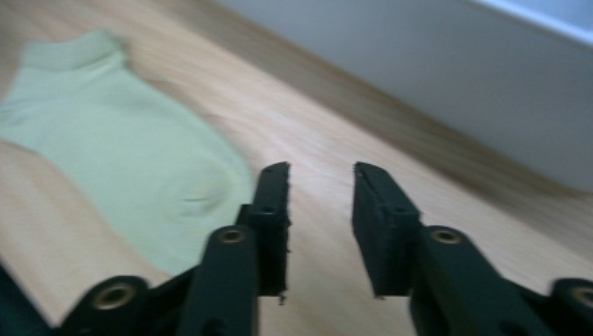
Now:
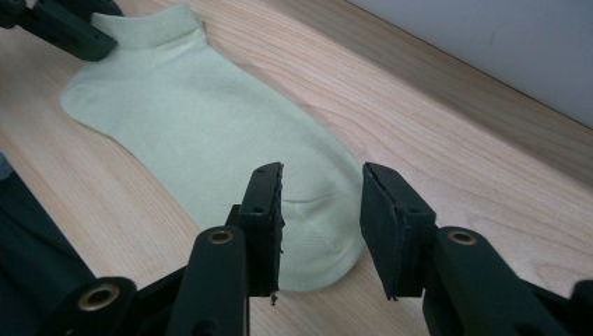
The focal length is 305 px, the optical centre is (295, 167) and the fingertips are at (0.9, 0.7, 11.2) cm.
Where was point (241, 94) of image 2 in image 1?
[152, 109]
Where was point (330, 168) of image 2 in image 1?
[226, 170]
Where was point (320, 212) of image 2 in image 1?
[216, 209]
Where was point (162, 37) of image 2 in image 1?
[84, 59]
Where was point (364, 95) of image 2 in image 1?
[262, 104]
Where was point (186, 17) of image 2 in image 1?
[105, 41]
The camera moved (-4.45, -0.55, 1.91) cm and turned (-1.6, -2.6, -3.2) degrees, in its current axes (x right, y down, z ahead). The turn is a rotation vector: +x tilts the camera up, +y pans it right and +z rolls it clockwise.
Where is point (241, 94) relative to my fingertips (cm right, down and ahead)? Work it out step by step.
In image 1: (152, 109)
Lens distortion: small
Corrected for the turn = (152, 109) rotated by (1.6, 2.6, 3.2) degrees = (171, 94)
Disparity in x = 171 - 241 = -70 px
Pixels from centre = 171 - 295 = -124 px
Depth = (focal length × move right - pixels from centre × move ahead) / disparity = (305 × (-4.45) - (-124) × 1.91) / (-70) = (-1357.25 - (-236.84)) / (-70) = -1120.41 / (-70) = 16.0 cm
Right of the camera = (x - centre x) × depth / focal length = (241 - 295) × 16.0 / 305 = -2.8 cm
Down from the camera = (y - centre y) × depth / focal length = (94 - 167) × 16.0 / 305 = -3.8 cm
Offset = (right, down, depth) - fingertips = (-2.8, -3.8, 16.0) - (0.9, 0.7, 11.2) = (-3.7, -4.5, 4.8) cm
Would the fingertips close on that exact spot? no
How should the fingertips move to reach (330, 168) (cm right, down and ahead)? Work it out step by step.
In image 1: (226, 170)
Lens distortion: small
Corrected for the turn = (226, 170) rotated by (1.6, 2.6, 3.2) degrees = (241, 158)
Disparity in x = 241 - 330 = -89 px
Pixels from centre = 241 - 295 = -54 px
Depth = (focal length × move right - pixels from centre × move ahead) / disparity = (305 × (-4.45) - (-54) × 1.91) / (-89) = (-1357.25 - (-103.14)) / (-89) = -1254.11 / (-89) = 14.1 cm
Right of the camera = (x - centre x) × depth / focal length = (330 - 295) × 14.1 / 305 = 1.6 cm
Down from the camera = (y - centre y) × depth / focal length = (168 - 167) × 14.1 / 305 = 0.0 cm
Offset = (right, down, depth) - fingertips = (1.6, 0.0, 14.1) - (0.9, 0.7, 11.2) = (0.7, -0.7, 2.9) cm
Would the fingertips close on that exact spot? no
